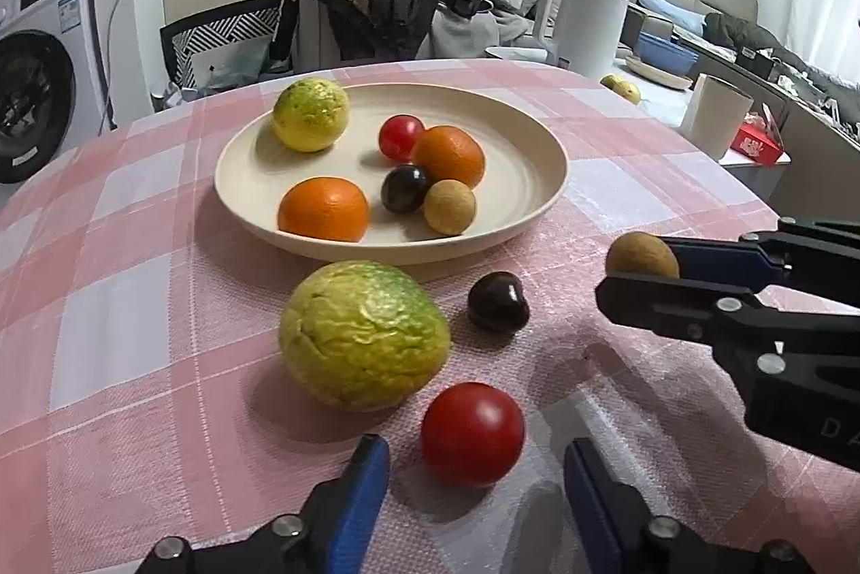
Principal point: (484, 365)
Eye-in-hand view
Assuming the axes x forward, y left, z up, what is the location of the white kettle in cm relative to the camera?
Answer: 63.3, -21.1, 61.1
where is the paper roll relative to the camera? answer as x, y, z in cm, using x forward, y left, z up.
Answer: 49.6, -37.3, 33.7
